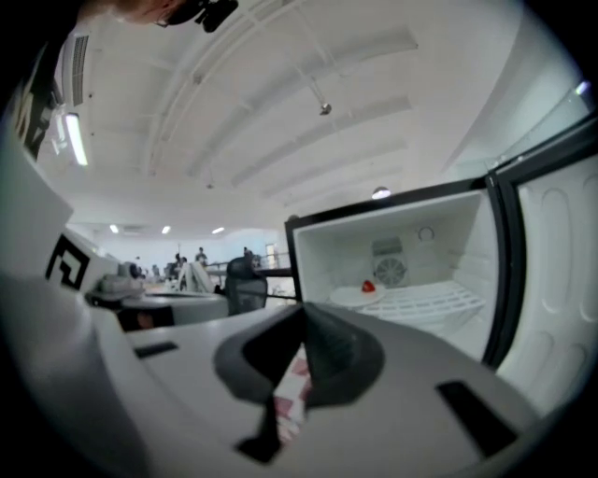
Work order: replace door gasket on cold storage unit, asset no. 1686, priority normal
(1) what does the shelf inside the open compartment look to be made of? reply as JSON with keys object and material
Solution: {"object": "shelf", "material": "white plastic or coated wire"}
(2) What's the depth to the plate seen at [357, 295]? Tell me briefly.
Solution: 1.1 feet.
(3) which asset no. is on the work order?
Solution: The work order lists asset no. 1686.
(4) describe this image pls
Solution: A fisheye wrist-camera view shows a gripper in front of an open fridge or freezer compartment with a small red item on a white plate, in a bright office-like room with a white ceiling.
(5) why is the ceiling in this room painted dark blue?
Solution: It isn't, the ceiling is white.
